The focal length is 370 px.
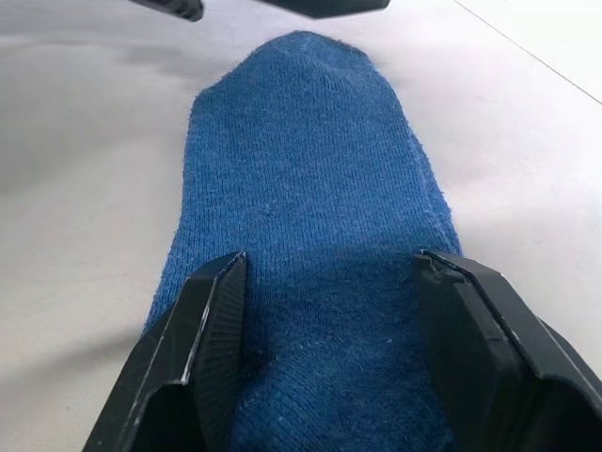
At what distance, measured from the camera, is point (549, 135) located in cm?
15.6

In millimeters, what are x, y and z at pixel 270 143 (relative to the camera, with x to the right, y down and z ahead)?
(-8, -28, 126)

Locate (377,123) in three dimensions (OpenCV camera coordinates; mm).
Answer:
(29, -36, 131)

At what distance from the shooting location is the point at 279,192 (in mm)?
115

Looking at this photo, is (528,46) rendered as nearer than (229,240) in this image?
No

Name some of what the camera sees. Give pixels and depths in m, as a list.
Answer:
- blue sock (310, 188): 0.115 m

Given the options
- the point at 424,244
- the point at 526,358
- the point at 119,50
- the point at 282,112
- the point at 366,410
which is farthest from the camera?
the point at 119,50

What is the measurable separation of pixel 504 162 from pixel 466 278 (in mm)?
87

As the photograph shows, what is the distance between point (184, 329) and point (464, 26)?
0.755 feet

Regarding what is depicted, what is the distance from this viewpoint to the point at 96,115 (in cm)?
14.4

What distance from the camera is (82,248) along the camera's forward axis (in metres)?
0.109

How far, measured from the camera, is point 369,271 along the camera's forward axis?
0.323 feet

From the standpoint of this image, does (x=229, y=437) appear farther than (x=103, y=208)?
No

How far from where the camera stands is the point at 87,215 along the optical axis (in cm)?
11.6

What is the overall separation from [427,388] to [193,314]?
0.175 feet

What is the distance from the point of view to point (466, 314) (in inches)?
2.67

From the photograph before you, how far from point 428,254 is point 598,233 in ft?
0.245

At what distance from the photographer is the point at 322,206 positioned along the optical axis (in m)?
0.111
